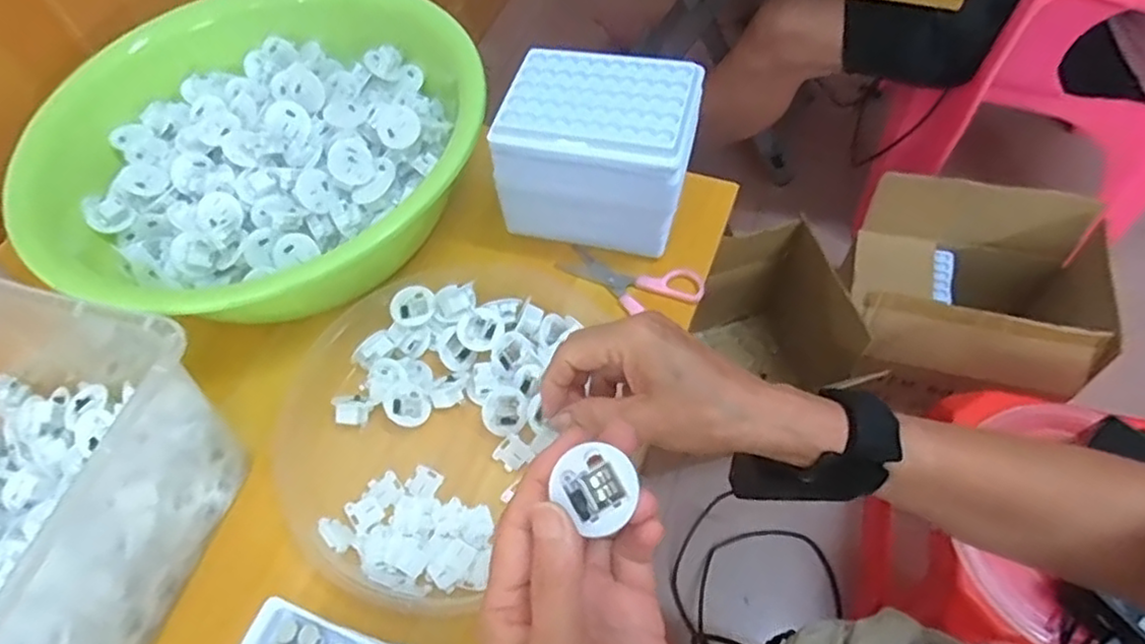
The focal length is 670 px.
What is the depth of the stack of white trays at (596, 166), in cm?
49.8
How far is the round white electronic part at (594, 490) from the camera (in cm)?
24.9
